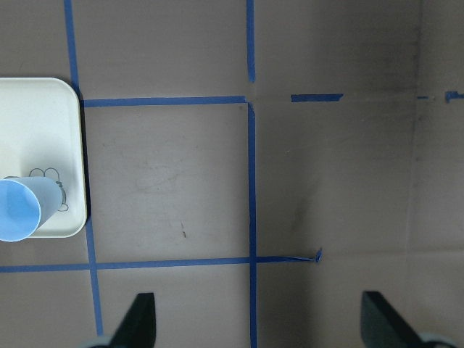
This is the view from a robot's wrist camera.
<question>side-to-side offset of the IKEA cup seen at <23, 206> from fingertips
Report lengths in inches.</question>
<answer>Roughly 11.8 in to the left.</answer>
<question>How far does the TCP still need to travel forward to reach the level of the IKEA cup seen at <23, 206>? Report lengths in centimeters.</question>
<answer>29.5 cm along the approach axis.</answer>
